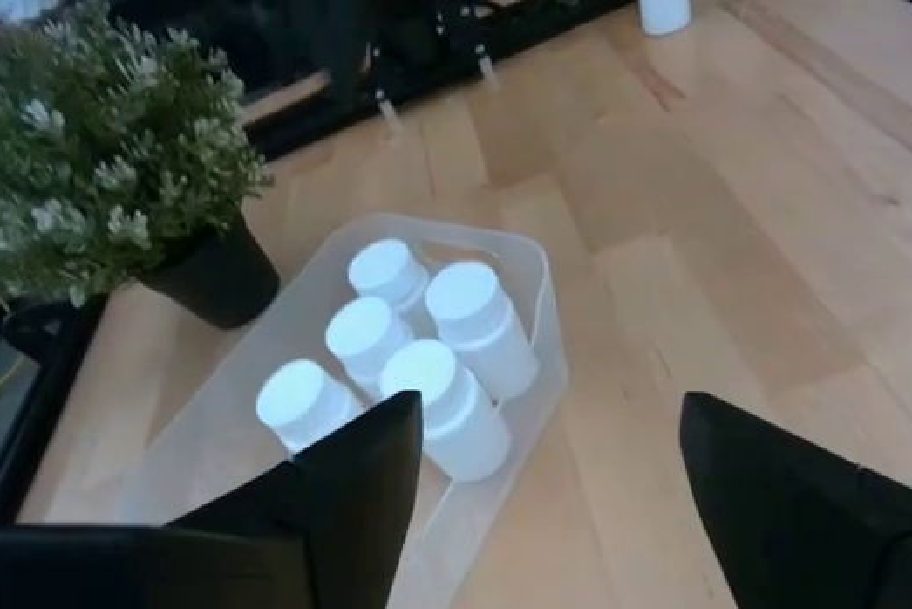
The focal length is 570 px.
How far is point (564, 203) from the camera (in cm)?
39.4
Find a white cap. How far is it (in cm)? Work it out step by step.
Location: (468, 302)
Opposite edges: (448, 266), (483, 336)
Size in pixels = √((483 − 448)² + (336 − 266)²) = 78 px
True size ≈ 3.9 cm
Distance from the camera = focal length × true size ÷ size in pixels = 570 × 3.9 ÷ 78 = 28.5 cm
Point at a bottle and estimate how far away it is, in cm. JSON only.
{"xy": [468, 438], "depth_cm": 25.4}
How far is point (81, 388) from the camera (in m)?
0.452
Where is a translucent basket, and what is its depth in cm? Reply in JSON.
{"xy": [243, 452], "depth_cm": 34.7}
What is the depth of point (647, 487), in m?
0.252
